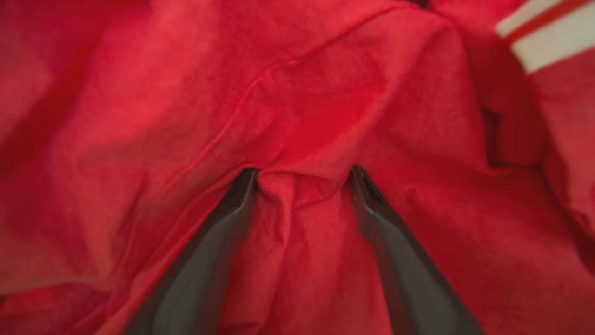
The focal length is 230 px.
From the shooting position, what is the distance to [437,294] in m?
0.054

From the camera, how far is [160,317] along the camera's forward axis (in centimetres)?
5.0

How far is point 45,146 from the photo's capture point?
0.237 ft

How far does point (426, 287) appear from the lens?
2.22 inches

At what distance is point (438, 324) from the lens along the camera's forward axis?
5.0 centimetres

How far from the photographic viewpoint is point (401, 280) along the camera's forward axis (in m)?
0.060

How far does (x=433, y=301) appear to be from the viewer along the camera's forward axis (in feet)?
0.176

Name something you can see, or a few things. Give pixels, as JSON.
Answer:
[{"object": "T-shirt", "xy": [326, 93]}]
